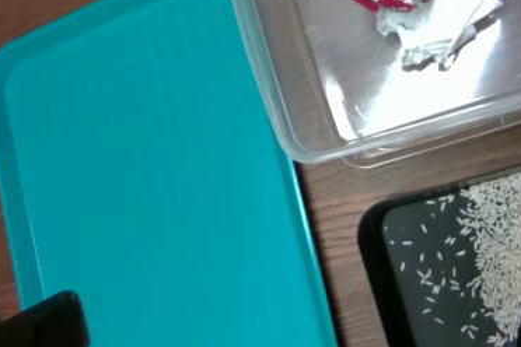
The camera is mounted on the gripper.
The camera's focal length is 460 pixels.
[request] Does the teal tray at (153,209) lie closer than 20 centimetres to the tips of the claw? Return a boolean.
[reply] False
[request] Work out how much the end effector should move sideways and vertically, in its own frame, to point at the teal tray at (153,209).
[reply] Left 13.2 centimetres / down 14.3 centimetres
